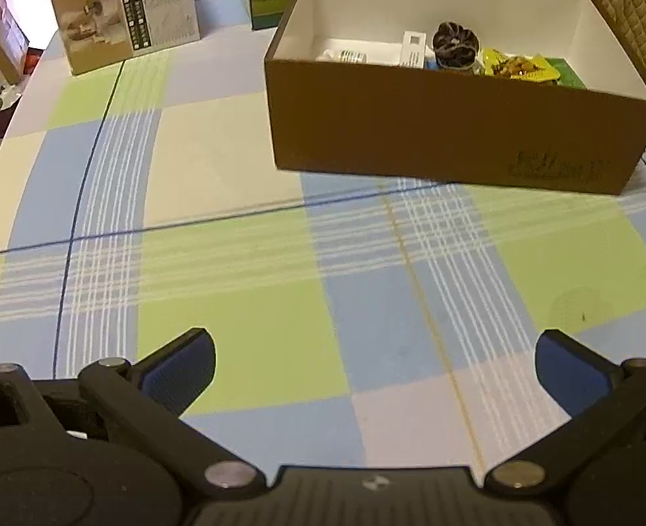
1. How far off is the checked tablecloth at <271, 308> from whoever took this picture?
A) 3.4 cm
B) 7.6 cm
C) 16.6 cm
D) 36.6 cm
D)
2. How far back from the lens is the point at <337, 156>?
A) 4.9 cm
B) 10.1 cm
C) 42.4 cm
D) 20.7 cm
C)
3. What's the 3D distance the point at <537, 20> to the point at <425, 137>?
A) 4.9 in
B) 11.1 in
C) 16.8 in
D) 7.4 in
B)
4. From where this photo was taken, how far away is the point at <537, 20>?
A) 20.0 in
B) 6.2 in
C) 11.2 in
A)
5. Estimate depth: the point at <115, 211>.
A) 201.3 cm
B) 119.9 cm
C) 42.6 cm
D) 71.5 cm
C)
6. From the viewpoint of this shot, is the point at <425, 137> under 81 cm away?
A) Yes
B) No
A)
